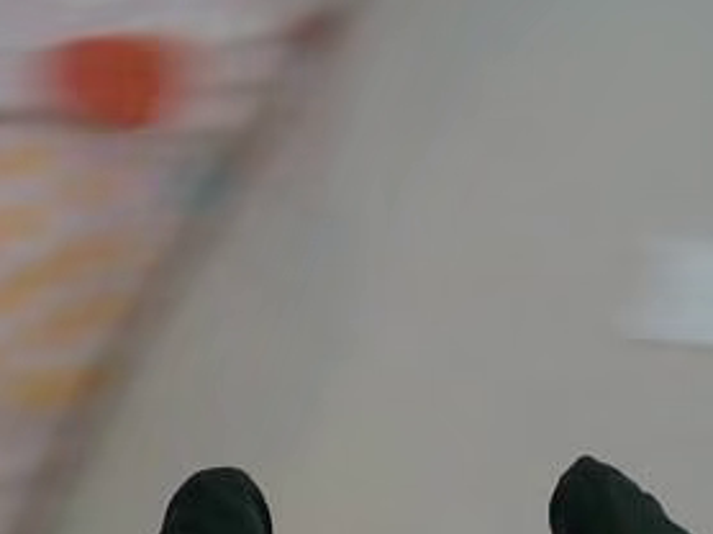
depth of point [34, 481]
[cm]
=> 37.4
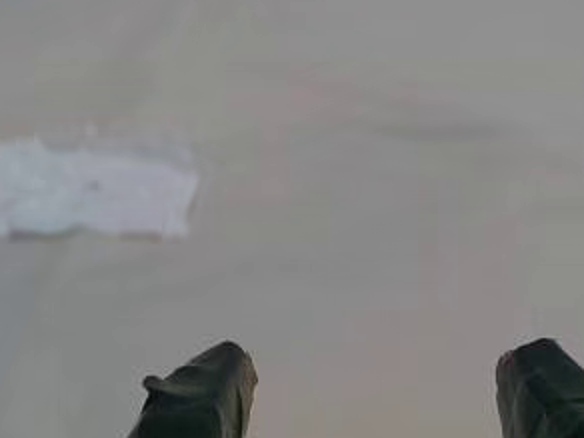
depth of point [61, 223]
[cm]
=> 30.7
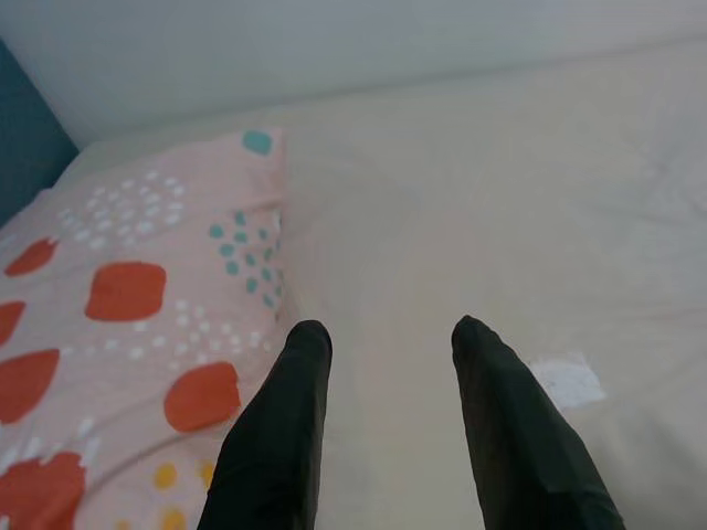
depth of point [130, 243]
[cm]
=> 37.4
